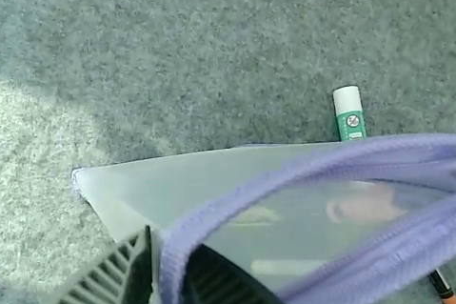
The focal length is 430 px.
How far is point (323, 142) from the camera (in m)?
0.348
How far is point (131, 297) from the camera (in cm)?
10.2
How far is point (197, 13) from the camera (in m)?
0.342
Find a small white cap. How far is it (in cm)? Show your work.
Position in the image: (346, 96)
Edge pixels: (334, 102), (360, 97)
Size in the image = √((360 - 334)² + (102 - 97)²) = 26 px
Physical size ≈ 2.0 cm
Depth = focal length · physical size / size in the image = 430 · 2.0 / 26 = 33.1 cm
